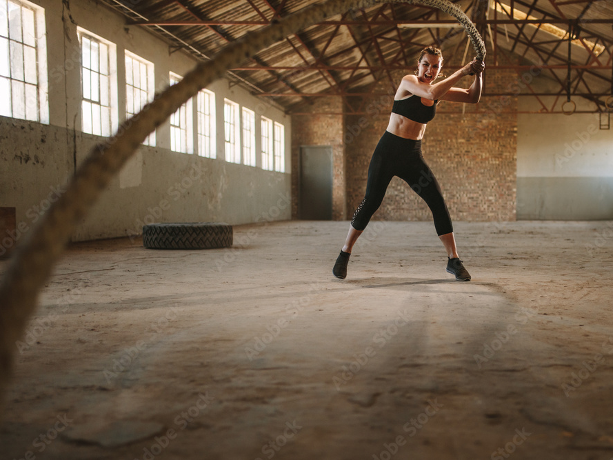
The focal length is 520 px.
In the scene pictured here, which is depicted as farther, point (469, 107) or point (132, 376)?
point (469, 107)

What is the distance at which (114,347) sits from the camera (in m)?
2.09

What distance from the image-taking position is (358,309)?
9.22 ft

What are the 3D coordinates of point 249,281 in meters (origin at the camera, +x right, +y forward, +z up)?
(-0.43, 3.92, -0.39)

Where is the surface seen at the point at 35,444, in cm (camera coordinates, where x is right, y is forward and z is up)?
(-64, 124, -51)

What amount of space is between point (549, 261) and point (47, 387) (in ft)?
16.4

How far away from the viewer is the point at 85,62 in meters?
8.38

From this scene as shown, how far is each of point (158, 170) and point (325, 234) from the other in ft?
11.8

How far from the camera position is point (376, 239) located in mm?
8796

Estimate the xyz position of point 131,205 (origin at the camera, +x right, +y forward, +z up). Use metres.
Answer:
(-3.21, 9.55, 0.44)

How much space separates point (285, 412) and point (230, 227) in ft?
19.4

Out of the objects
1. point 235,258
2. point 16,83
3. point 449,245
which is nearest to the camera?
point 449,245

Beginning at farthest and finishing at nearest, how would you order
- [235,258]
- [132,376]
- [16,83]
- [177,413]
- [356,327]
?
[16,83], [235,258], [356,327], [132,376], [177,413]

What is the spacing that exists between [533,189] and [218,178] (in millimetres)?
12469

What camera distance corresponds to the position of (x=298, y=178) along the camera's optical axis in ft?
63.6

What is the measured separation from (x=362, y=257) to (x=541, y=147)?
16393mm

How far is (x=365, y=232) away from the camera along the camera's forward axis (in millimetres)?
11076

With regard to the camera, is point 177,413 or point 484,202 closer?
point 177,413

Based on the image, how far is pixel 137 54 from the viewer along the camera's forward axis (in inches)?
388

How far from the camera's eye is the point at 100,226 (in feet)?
28.3

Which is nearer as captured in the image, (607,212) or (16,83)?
(16,83)

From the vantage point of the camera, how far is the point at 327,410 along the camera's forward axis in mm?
1426

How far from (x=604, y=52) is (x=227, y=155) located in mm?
11252
